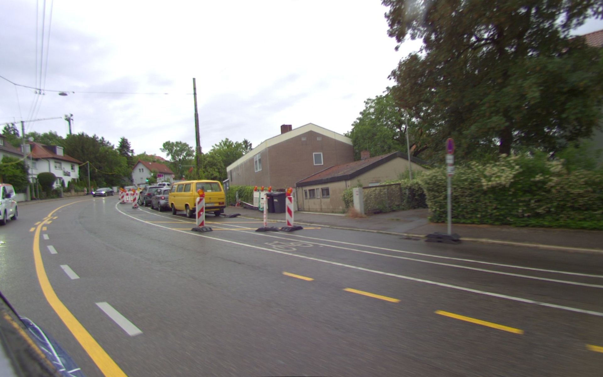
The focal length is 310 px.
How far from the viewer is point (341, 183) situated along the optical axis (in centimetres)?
2662

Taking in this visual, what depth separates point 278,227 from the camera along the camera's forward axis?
12.9 m

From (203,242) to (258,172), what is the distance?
91.7 feet

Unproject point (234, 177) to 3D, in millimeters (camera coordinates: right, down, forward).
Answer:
(-10571, -1693, 53040)

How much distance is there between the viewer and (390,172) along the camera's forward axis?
1061 inches

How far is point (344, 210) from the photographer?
26.5 meters

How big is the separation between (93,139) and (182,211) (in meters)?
61.5

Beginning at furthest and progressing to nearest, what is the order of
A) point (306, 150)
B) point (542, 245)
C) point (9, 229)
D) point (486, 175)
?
1. point (306, 150)
2. point (9, 229)
3. point (486, 175)
4. point (542, 245)

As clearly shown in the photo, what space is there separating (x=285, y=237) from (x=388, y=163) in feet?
60.9

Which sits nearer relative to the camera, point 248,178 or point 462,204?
point 462,204

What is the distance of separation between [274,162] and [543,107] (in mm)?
27777

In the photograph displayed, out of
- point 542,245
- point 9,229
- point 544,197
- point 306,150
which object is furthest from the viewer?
point 306,150

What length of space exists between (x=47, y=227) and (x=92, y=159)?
5828cm

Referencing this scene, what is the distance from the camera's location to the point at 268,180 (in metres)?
35.1

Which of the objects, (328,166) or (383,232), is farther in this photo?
(328,166)

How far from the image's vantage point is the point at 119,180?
73.3 m

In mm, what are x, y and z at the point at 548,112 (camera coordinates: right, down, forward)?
(7682, -2228, 9571)

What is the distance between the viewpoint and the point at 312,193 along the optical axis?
3245 centimetres

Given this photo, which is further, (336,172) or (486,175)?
(336,172)

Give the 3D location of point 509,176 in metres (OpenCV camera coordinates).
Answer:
(5.98, -0.30, 8.83)

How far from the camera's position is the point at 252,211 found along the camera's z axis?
62.3 ft

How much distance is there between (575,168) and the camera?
28.2ft

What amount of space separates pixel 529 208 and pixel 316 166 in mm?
33596
